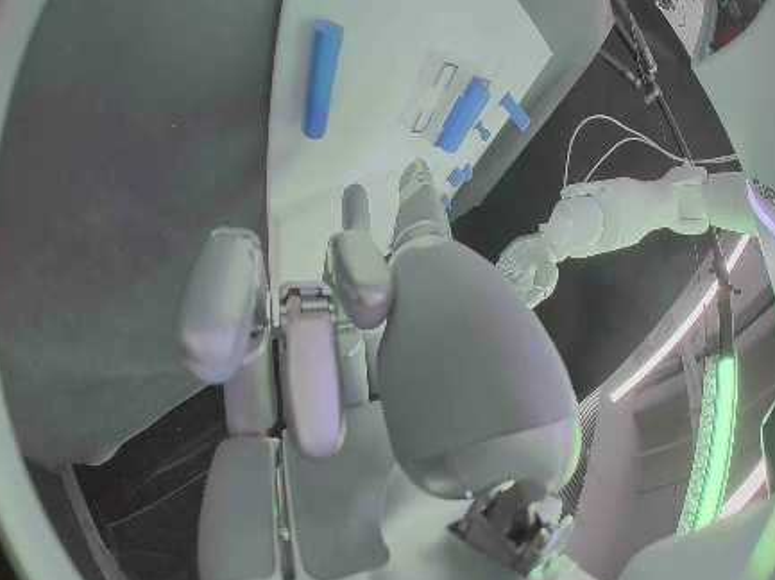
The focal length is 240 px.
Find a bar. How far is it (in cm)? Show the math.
Position in the image: (323, 77)
Opposite edges: (317, 139), (328, 21)
Size in pixels = √((328 - 317)² + (139 - 21)²) = 119 px
Physical size ≈ 5.0 cm
Distance from the camera = focal length × physical size / size in pixels = 240 × 5.0 / 119 = 10.1 cm
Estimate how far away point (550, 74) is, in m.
0.353
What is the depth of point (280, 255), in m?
0.205
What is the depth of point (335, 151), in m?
0.165
